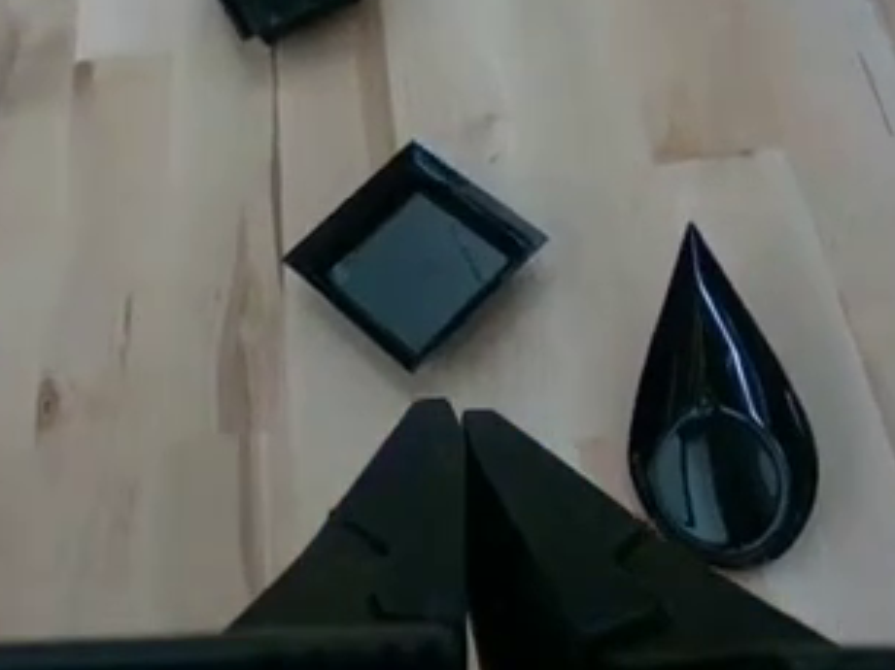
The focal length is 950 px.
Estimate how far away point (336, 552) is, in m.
0.070
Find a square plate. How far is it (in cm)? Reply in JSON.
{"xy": [415, 257], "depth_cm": 31.2}
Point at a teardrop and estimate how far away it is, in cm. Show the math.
Location: (721, 394)
Endpoints: (627, 451), (779, 365)
Size in pixels = √((779 − 627)² + (451 − 365)²) = 175 px
Real size ≈ 4.9 cm
Depth = focal length × real size ÷ size in pixels = 950 × 4.9 ÷ 175 = 26.6 cm
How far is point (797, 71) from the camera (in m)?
0.330
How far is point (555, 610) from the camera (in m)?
0.067
